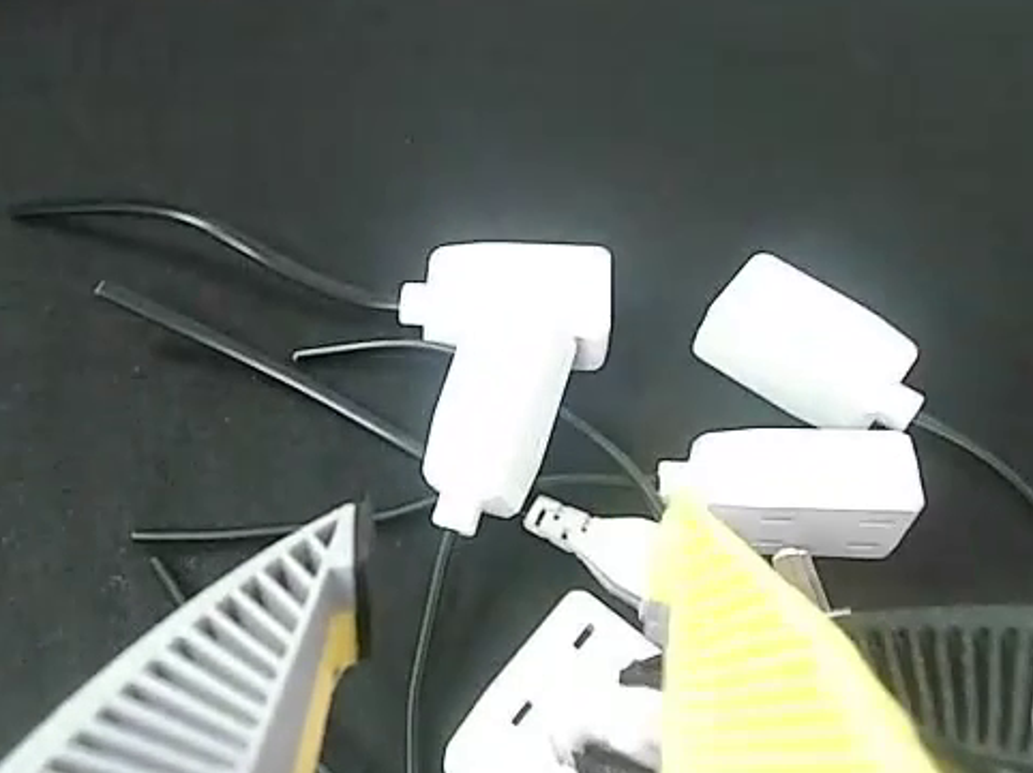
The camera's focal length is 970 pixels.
What's the white plug located at (779,330)'s width? Roughly is fine.
3 centimetres
real length of the white plug located at (779,330)? Roughly is fine.
6 centimetres
The white connector located at (821,491): how wide? Roughly is fine.
3 centimetres
How much distance separates the camera from the white connector located at (821,491)? Roughly is fine.
22 centimetres
Estimate how far the white plug located at (779,330) lies from the white connector located at (821,491) in the physical scene. Roughly is fine.
5 centimetres
